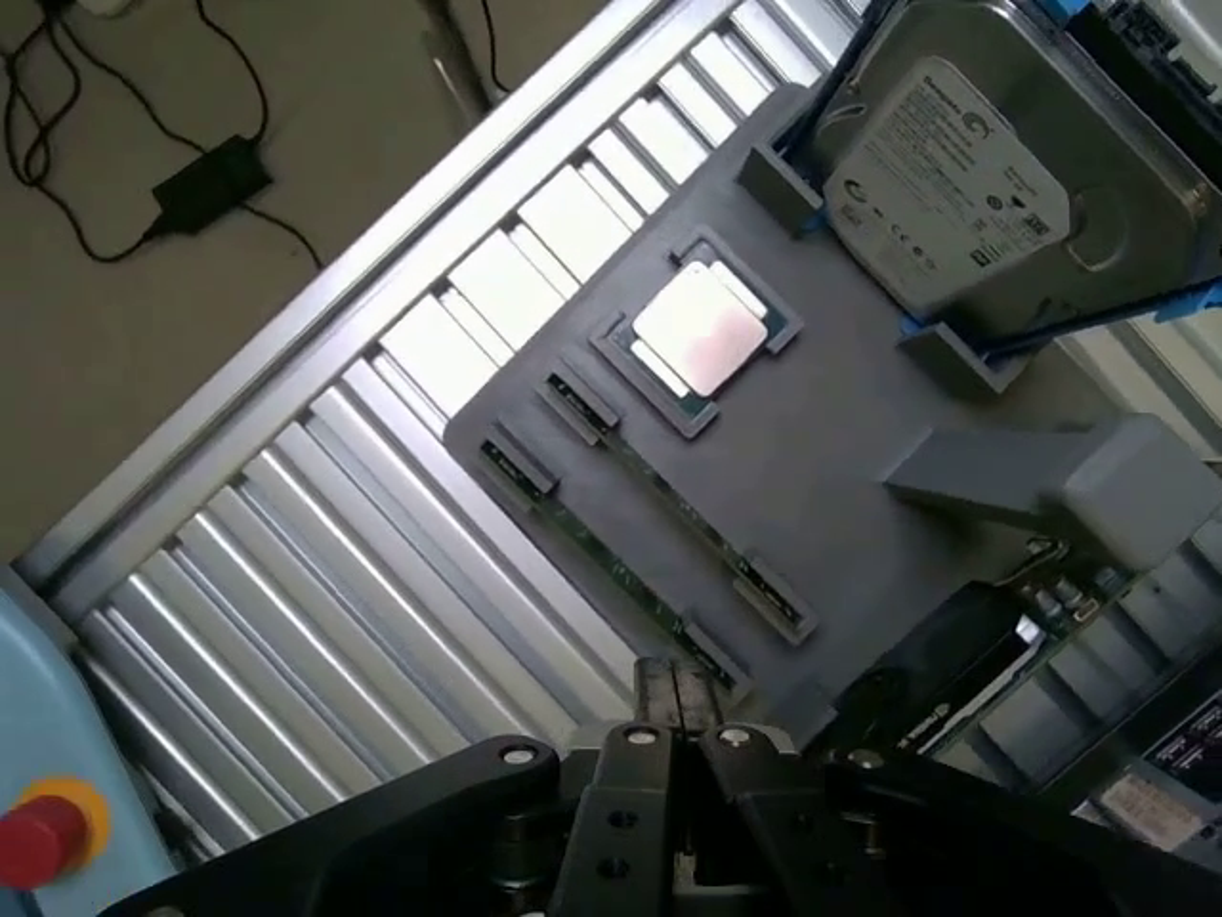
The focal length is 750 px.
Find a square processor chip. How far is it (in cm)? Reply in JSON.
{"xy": [703, 329], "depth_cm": 29.3}
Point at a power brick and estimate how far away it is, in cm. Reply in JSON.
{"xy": [210, 182], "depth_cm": 118.8}
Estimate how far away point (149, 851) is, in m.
0.29
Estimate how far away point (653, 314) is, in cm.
29.3
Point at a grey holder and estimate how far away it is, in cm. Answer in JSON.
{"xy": [842, 518], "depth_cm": 30.8}
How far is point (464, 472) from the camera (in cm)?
32.1
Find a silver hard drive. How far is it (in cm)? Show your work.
Position in the image: (953, 163)
Opposite edges: (867, 48), (1117, 306)
Size in the image = √((1117 - 867)² + (306 - 48)²) = 359 px
True size ≈ 9.8 cm
Distance = focal length · true size / size in the image = 750 · 9.8 / 359 = 20.5 cm
